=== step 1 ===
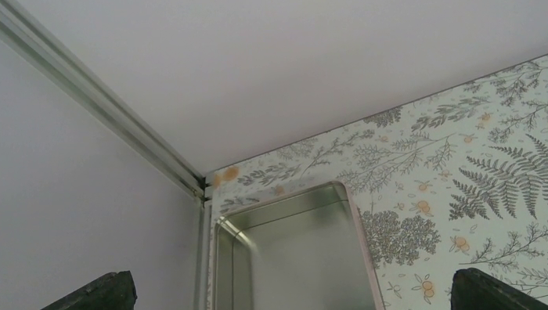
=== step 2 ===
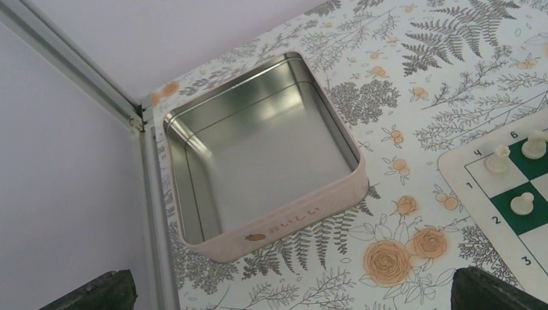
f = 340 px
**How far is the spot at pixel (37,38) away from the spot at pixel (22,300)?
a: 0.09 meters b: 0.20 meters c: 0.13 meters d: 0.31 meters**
d

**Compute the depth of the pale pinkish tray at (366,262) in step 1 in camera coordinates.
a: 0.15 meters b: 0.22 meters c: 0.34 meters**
c

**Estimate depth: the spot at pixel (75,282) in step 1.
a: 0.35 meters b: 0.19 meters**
a

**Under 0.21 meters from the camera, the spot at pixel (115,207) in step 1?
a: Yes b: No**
b

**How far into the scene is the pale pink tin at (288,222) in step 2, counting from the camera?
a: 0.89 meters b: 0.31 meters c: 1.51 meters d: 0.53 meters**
b

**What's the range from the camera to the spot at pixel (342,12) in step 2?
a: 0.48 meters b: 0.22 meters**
a

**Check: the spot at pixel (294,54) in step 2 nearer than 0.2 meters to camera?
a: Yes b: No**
b

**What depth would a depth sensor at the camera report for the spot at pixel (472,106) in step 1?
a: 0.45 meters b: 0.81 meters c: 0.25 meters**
a

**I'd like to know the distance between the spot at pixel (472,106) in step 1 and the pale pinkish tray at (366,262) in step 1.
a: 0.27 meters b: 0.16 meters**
a

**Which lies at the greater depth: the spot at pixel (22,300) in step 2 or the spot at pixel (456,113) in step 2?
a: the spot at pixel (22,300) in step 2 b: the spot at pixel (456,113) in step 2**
b

